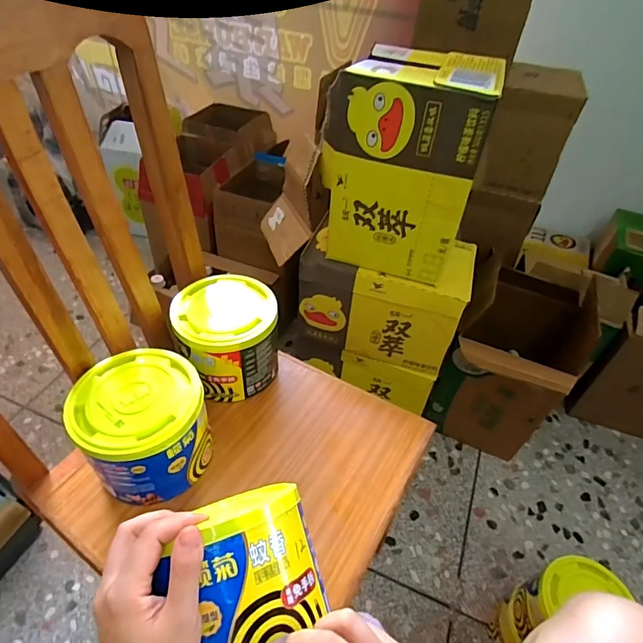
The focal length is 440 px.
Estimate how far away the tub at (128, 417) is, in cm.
50.0
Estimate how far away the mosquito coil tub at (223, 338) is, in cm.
59.8
